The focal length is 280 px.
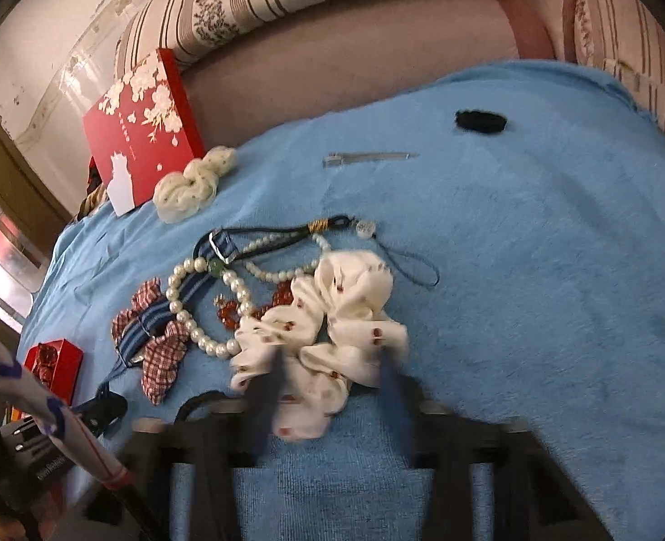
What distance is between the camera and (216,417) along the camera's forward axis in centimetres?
6.9

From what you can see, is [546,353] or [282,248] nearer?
[546,353]

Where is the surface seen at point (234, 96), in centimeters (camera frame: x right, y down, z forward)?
(-16.2, -29.1, 37.8)

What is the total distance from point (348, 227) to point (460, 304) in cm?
9.1

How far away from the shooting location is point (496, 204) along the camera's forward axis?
0.152 metres

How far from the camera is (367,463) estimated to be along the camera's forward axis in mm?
98

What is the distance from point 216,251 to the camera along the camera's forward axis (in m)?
0.183

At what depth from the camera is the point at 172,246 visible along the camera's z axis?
0.256 meters

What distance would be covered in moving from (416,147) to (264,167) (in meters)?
0.166

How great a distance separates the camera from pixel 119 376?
17.7 cm

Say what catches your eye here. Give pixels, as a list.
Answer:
- cream scrunchie (326, 320)

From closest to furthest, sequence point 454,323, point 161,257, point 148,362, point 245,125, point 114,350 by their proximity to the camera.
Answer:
point 454,323
point 148,362
point 114,350
point 161,257
point 245,125

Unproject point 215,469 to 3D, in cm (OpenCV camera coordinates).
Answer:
(-2.8, 4.6, 4.9)

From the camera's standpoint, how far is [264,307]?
0.166 metres

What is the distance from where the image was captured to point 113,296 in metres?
0.250

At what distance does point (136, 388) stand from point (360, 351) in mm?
182

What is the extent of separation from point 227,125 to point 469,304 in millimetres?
461
